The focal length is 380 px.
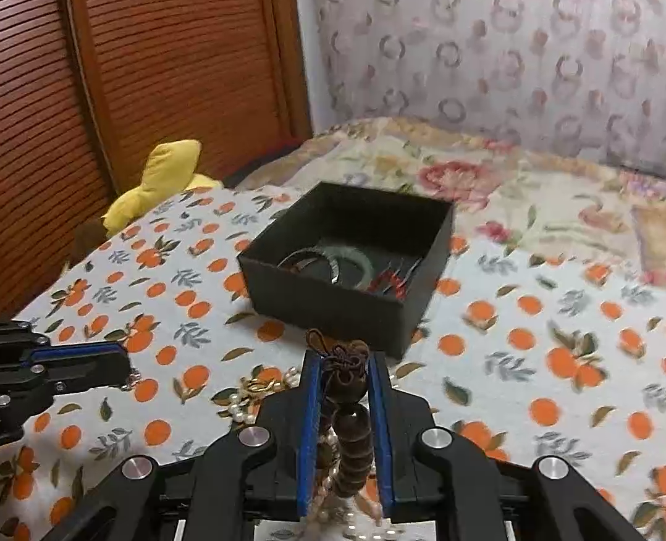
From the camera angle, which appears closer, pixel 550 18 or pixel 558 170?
pixel 558 170

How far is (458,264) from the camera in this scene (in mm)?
327

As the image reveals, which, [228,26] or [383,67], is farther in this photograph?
[383,67]

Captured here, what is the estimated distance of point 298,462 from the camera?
75 millimetres

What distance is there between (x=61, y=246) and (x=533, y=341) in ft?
3.199

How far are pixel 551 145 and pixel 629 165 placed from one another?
46.8cm

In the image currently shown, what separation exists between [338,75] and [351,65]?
0.370 ft

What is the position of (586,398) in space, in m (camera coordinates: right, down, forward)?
(0.167, 0.085, 0.201)

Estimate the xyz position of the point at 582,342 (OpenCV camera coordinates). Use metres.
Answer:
(0.186, 0.054, 0.236)

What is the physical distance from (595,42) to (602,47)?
3.8 centimetres

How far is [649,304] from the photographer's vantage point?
24.9cm

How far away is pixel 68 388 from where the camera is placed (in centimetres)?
14.0

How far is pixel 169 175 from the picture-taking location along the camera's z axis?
0.645 metres

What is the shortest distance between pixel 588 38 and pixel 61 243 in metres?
2.256

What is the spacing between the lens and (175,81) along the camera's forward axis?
2.945 ft

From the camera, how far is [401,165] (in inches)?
46.52

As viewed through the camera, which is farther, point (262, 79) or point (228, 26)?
point (262, 79)

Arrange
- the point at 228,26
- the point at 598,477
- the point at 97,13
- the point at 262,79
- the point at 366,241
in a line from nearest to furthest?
the point at 598,477
the point at 366,241
the point at 97,13
the point at 228,26
the point at 262,79

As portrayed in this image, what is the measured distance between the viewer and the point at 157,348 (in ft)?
0.935

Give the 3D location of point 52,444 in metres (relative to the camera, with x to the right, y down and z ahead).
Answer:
(-0.217, 0.133, 0.211)

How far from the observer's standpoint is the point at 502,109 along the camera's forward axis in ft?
5.815

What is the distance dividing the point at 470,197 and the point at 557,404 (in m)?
0.870

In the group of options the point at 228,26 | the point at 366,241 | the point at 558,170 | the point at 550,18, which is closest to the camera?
the point at 366,241
